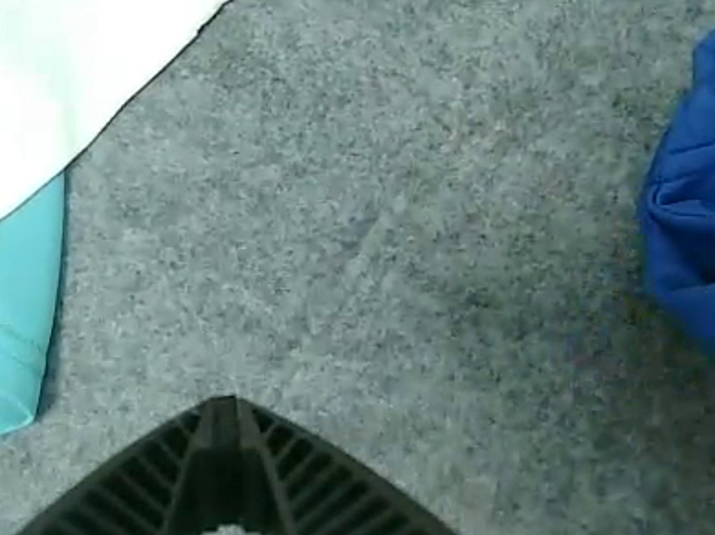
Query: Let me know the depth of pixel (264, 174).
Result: Somewhere near 10.3 inches.
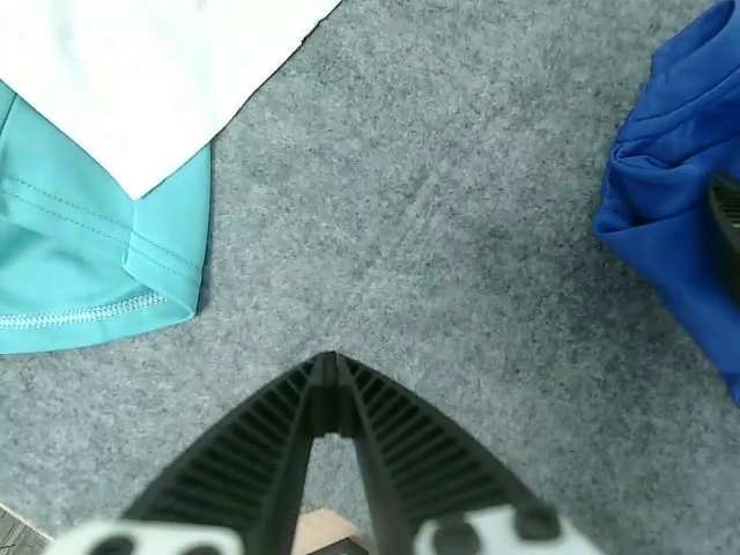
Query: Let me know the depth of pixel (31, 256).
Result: Somewhere near 9.3 inches.
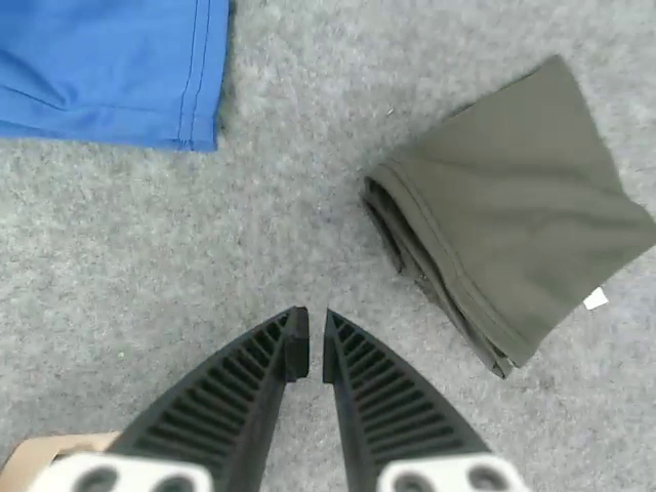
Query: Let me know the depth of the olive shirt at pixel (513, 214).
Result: Somewhere near 11.9 inches.
